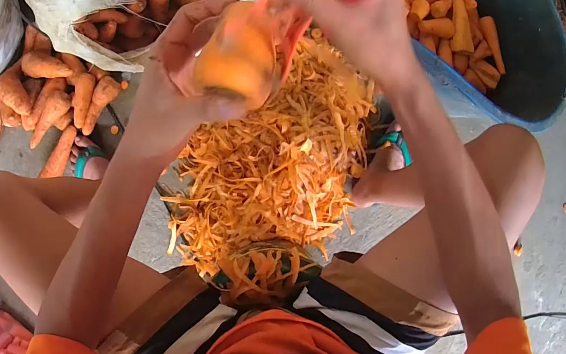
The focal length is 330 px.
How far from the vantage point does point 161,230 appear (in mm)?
787

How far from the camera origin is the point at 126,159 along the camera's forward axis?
0.259 m

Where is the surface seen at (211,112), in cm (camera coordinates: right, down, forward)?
(-4.7, -4.5, 22.1)

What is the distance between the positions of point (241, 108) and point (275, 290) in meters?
0.353

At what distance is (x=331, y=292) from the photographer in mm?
434

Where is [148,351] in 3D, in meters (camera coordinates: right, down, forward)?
(-0.156, 0.210, 0.335)

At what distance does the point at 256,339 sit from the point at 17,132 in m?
0.895

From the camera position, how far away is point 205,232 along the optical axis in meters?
0.753

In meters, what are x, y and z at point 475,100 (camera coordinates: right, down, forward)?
(0.354, -0.145, 0.515)

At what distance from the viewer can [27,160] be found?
75.3 centimetres

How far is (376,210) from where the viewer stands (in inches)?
32.29

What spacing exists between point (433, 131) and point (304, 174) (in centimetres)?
48.4

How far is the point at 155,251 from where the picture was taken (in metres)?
0.784

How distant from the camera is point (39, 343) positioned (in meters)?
0.220

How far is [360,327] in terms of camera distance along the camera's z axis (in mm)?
373

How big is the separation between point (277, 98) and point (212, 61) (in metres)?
0.532

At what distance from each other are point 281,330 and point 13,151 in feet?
3.010

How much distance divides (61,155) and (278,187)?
1.825 ft
